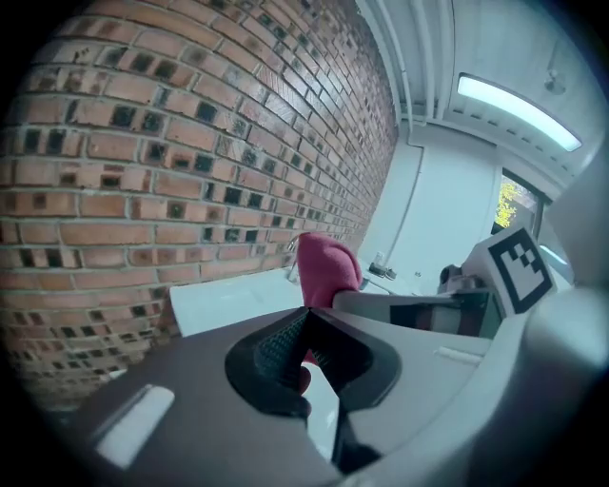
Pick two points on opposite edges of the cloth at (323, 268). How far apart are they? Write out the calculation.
Real size ≈ 6.9 cm
Endpoints: (299, 273), (358, 263)
Apparent size = √((358 − 299)² + (273 − 263)²) = 60 px
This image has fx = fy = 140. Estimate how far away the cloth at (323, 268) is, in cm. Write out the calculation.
Depth = focal length × real size / apparent size = 140 × 6.9 / 60 = 16.1 cm
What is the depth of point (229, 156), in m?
0.309
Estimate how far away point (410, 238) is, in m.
1.406
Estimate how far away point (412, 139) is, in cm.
128.0
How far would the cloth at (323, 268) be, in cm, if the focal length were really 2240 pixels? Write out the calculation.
Depth = focal length × real size / apparent size = 2240 × 6.9 / 60 = 257.6 cm
